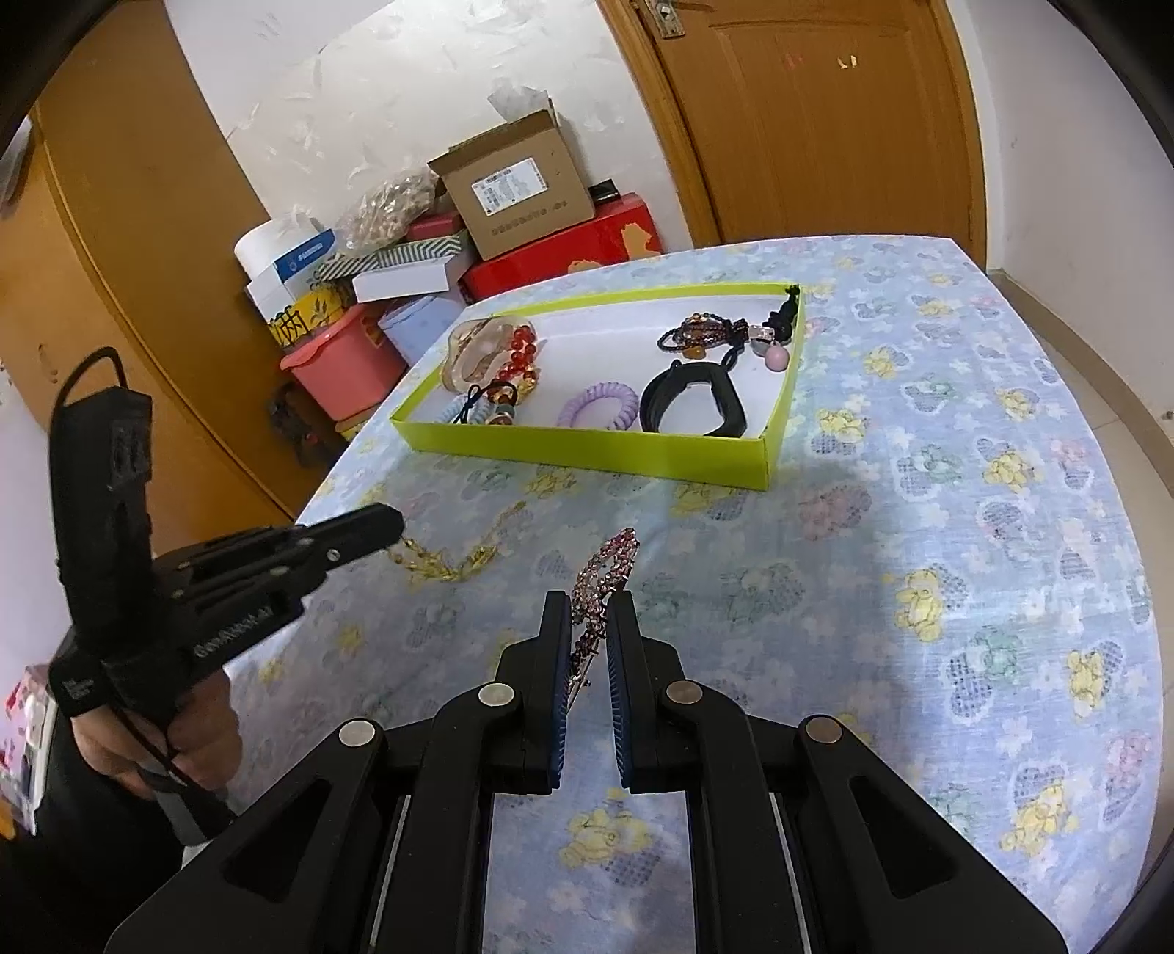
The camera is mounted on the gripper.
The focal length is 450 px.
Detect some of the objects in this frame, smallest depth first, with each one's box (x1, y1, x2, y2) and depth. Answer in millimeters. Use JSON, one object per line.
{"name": "yellow-green box", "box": [391, 283, 805, 490], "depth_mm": 187}
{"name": "gold bracelet", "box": [387, 500, 526, 582], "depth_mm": 248}
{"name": "purple coil hair tie", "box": [557, 382, 639, 430], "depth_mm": 258}
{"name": "dark beaded bracelet", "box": [657, 313, 750, 370], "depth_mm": 283}
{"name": "brown cardboard box", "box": [429, 110, 594, 259], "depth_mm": 705}
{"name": "red box", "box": [404, 210, 464, 241], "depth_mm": 716}
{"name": "red box", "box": [464, 193, 663, 300], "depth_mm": 770}

